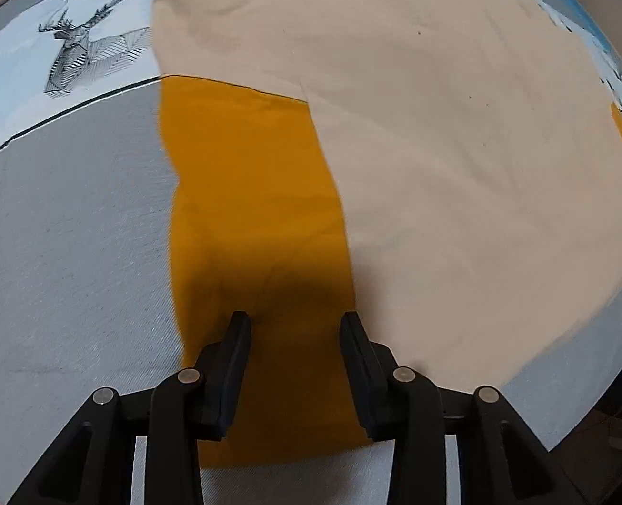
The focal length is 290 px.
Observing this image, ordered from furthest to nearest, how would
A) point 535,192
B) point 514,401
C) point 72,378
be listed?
point 535,192 > point 514,401 > point 72,378

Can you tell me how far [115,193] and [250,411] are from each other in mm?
146

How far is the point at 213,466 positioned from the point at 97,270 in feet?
0.426

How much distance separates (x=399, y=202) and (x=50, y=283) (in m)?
0.222

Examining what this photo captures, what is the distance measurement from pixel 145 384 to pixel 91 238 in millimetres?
92

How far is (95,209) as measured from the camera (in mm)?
143

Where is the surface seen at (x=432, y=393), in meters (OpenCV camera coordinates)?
(0.035, 0.040, 0.071)

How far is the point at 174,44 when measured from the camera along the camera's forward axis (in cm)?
16.5

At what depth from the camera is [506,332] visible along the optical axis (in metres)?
0.155

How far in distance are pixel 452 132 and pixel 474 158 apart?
0.076 feet

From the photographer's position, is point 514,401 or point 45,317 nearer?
point 45,317

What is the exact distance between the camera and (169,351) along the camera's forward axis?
138 mm

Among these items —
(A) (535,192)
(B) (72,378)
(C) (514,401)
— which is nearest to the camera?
(B) (72,378)

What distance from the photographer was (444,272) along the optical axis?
0.513 ft

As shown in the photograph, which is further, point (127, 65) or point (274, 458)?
point (127, 65)

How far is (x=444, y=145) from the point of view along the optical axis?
0.170 m

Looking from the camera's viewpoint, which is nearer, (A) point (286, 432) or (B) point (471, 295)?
(A) point (286, 432)

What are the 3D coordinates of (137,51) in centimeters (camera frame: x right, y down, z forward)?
(-13.7, -16.2, 16.3)

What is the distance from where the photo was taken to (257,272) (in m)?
0.140

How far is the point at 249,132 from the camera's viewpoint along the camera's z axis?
0.509 feet

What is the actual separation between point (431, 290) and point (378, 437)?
0.333 ft

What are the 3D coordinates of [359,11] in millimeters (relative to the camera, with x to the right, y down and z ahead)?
(46, -206, 186)

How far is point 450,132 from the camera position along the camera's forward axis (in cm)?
17.3
